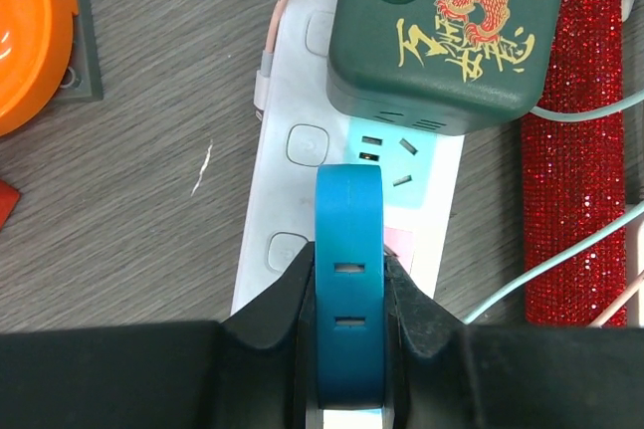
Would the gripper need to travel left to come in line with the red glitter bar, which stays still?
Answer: no
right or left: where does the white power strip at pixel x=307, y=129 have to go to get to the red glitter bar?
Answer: right
